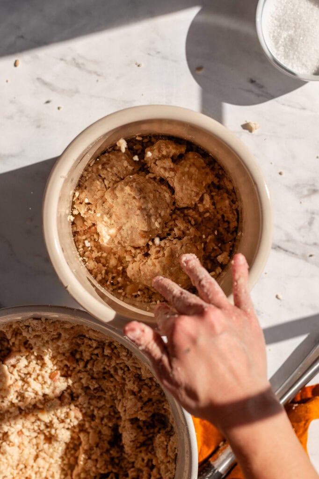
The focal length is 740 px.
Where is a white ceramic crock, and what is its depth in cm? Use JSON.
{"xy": [141, 126], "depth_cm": 73.2}
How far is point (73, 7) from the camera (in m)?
0.82
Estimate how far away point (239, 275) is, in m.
0.67
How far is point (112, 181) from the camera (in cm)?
75.2
